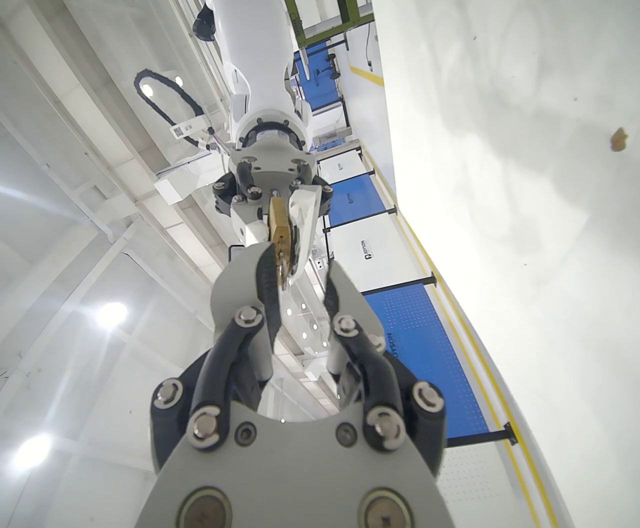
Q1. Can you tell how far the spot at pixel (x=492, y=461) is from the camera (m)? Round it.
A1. 1.44 m.

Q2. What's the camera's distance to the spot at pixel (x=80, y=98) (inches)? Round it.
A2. It's 113 in away.

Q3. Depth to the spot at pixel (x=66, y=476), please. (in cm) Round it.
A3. Depth: 212 cm.

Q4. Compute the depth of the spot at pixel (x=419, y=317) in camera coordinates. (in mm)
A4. Maybe 2300 mm.

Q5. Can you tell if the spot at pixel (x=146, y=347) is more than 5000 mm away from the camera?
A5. no

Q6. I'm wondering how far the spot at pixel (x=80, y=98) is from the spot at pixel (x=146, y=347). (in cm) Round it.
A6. It's about 346 cm.

